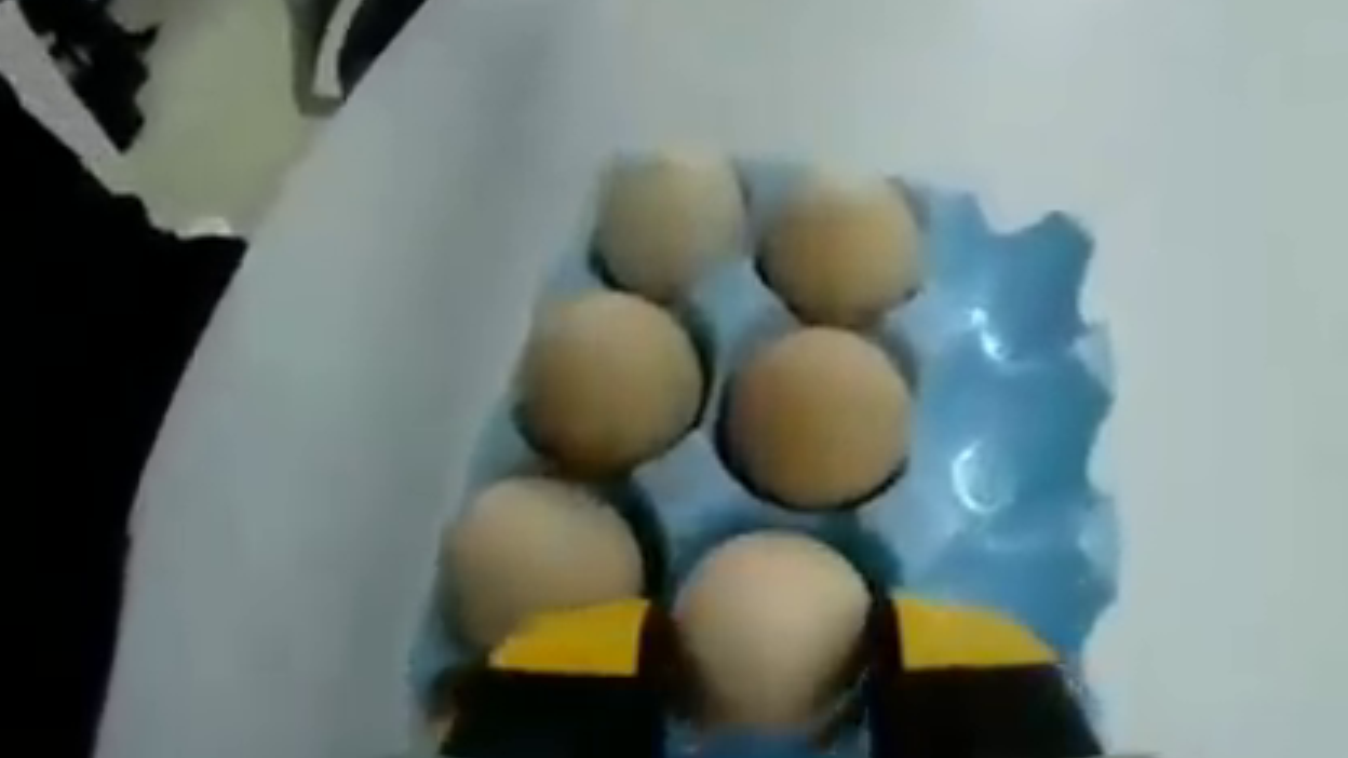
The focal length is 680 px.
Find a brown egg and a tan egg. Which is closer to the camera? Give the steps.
Brown egg: pixel (844, 238), depth ≈ 15.5 cm
Tan egg: pixel (614, 374), depth ≈ 13.3 cm
Compare the depths: 13.3 < 15.5
Closer to the camera: tan egg
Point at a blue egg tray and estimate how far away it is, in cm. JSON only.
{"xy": [1009, 503], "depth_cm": 14.1}
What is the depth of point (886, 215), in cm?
15.9
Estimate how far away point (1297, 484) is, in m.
0.161
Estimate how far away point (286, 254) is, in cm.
21.5
